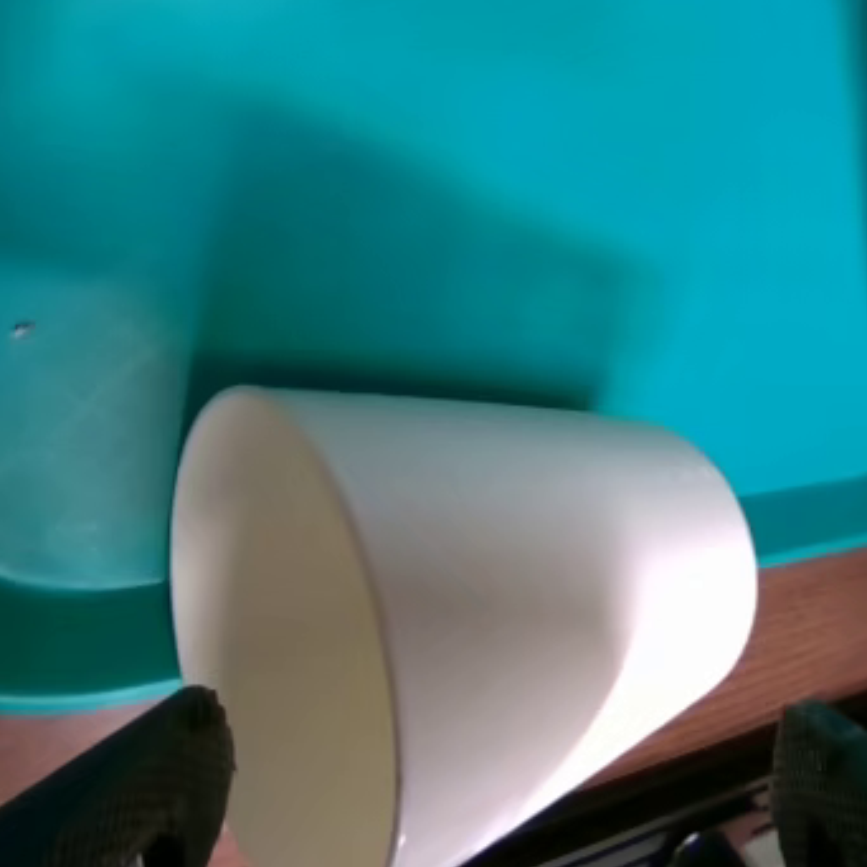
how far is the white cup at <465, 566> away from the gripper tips 19 millimeters
